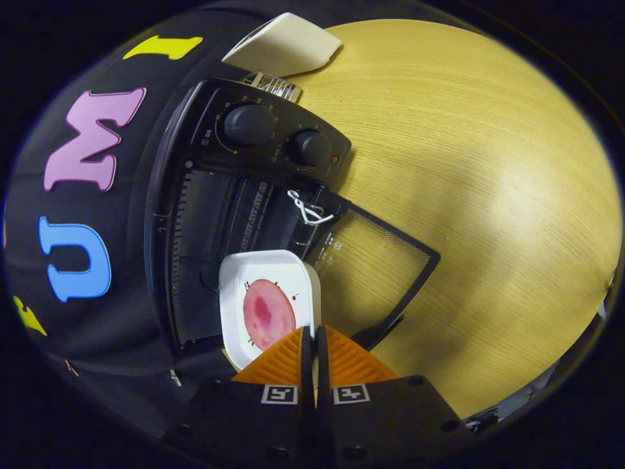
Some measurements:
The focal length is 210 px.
Prompt: Camera distance of the desk at column 480, row 195? Measure in centimeters.
Response: 15.3 cm

Prompt: Distance from the desk at column 480, row 195 to the white tray at column 232, row 286? Measure in centimeters.
Response: 28.9 cm

Prompt: What's the extra depth of the white tray at column 232, row 286 beyond the spot at column 178, row 151? Measure in centimeters.
Response: 12.1 cm

Prompt: Tell me the distance between the camera and the spot at column 450, row 162. Measure in centimeters.
Response: 17.2 cm

Prompt: Is the spot at column 262, row 271 or the spot at column 295, row 108 the nearer one?
Response: the spot at column 295, row 108

